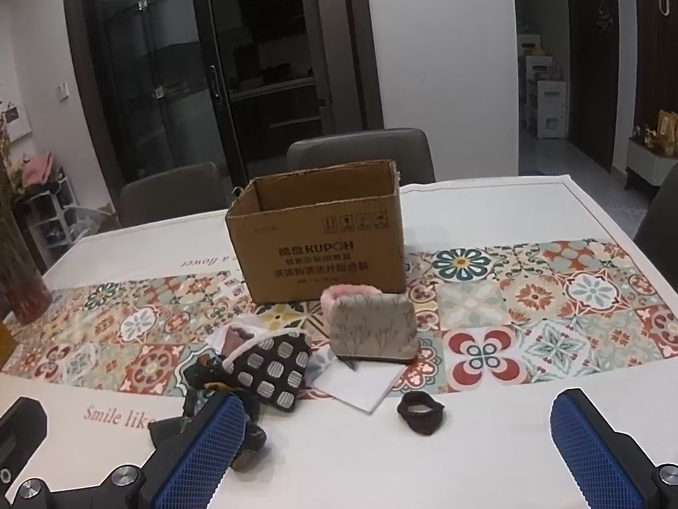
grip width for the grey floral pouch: 10 centimetres
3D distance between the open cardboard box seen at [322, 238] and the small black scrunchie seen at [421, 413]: 25 centimetres
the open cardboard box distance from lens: 49 centimetres
